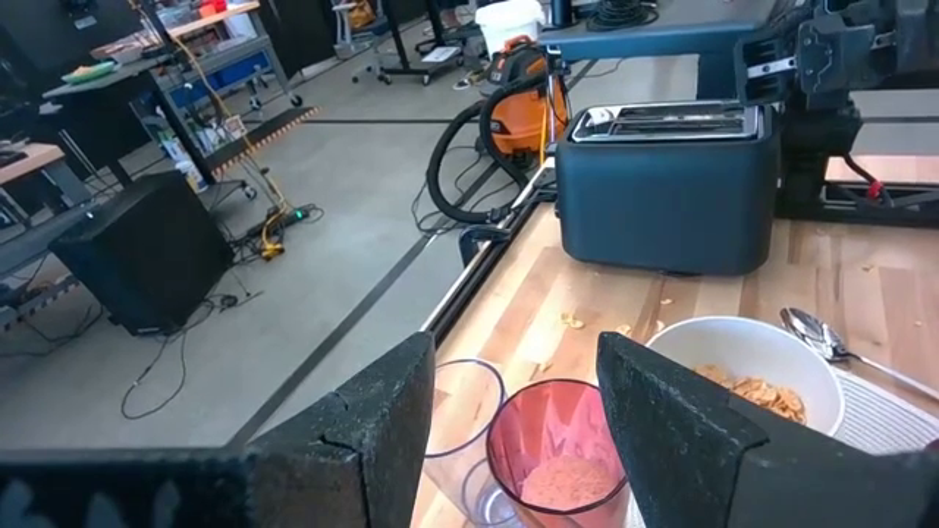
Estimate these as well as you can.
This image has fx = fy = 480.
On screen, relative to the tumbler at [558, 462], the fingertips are higher.
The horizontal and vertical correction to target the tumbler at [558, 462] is 0.051 m to the right and 0.195 m down.
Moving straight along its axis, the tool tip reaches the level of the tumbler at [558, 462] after 0.179 m.
